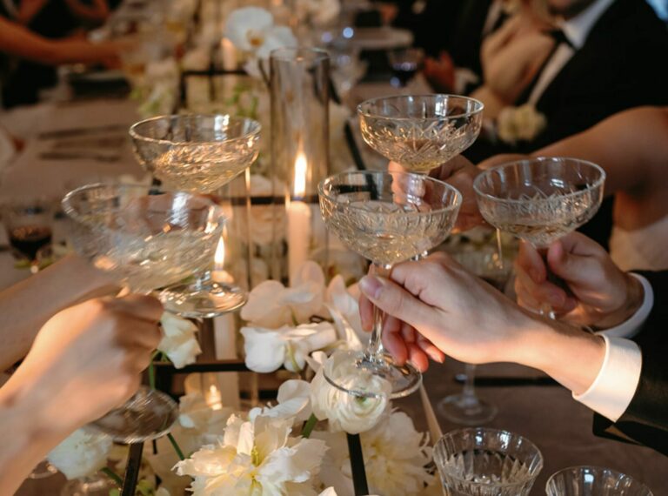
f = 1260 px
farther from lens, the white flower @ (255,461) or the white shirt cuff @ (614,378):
The white shirt cuff.
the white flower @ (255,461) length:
10.3 cm.
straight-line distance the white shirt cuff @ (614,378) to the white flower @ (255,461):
31.7 cm.
